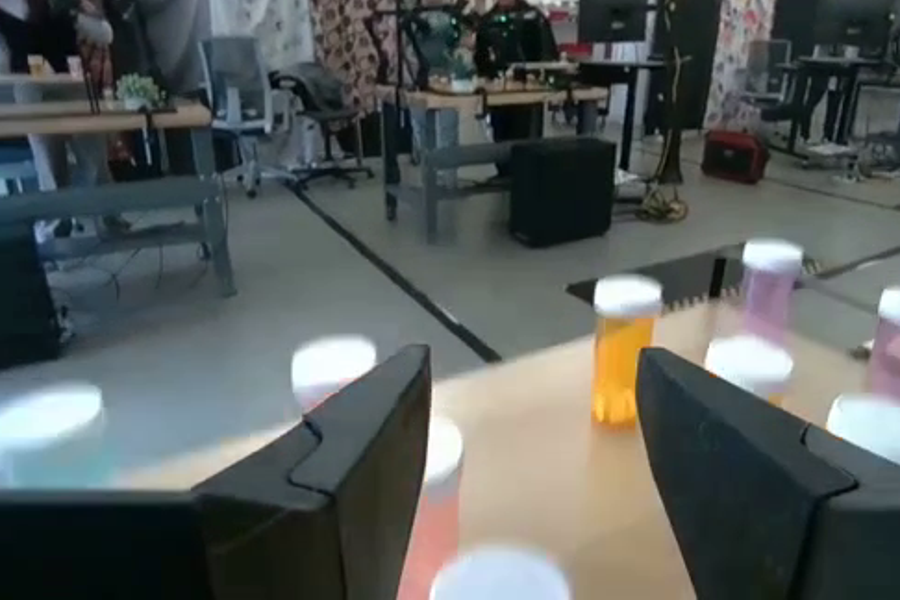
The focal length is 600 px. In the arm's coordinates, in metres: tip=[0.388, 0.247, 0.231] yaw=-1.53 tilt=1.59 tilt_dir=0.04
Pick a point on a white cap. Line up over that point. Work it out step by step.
White cap: at (884, 425)
Spot straight below the gripper: (536, 545)
Offset right in the picture: about 0.097 m
Offset up in the picture: about 0.041 m
Picture right, in the arm's axes = (cos(yaw), sin(yaw)) = (cos(-1.53), sin(-1.53)) = (0.041, -0.999)
Picture up, in the arm's axes = (-sin(yaw), cos(yaw)) = (0.999, 0.041)
Move = offset right * picture right + offset up * picture up = 0.097 * (0.041, -0.999) + 0.041 * (0.999, 0.041) = (0.045, -0.095) m
Target = tip + move = (0.388, 0.247) + (0.045, -0.095) = (0.433, 0.152) m
Distance to move = sqrt(0.045^2 + (-0.095)^2) = 0.105 m
Lined up already (within 0.02 m)? 0.105 >= 0.02, so no
